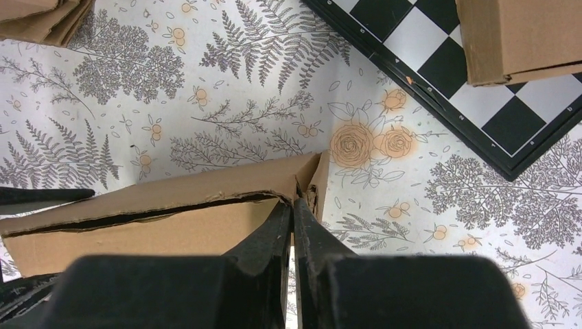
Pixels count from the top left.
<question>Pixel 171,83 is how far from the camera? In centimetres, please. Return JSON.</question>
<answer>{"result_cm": 29.1}</answer>
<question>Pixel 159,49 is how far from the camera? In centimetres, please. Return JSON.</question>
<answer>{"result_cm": 28.6}</answer>
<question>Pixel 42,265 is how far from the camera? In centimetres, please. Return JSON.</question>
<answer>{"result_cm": 18.8}</answer>
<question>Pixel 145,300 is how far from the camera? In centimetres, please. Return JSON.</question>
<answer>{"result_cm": 3.1}</answer>
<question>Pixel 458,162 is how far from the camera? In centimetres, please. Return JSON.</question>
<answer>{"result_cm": 26.9}</answer>
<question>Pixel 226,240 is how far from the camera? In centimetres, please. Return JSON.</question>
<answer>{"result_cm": 15.7}</answer>
